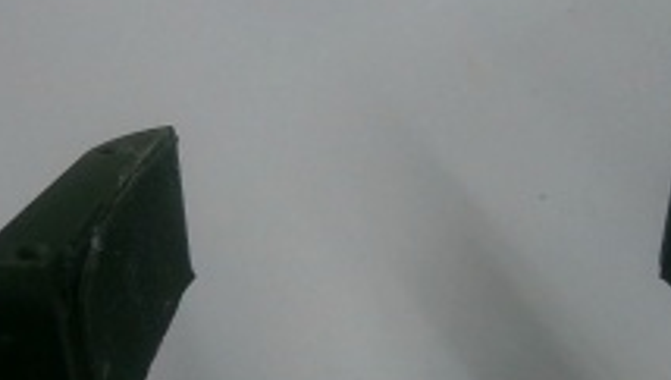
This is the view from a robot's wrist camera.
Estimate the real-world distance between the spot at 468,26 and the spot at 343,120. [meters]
0.046m.
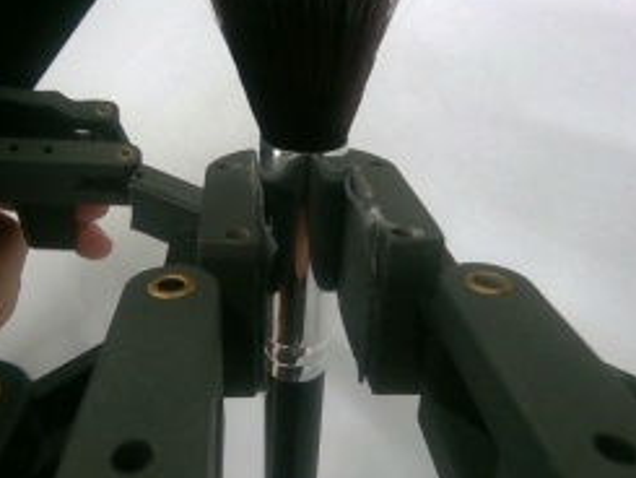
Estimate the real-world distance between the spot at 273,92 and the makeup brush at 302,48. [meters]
0.009m.
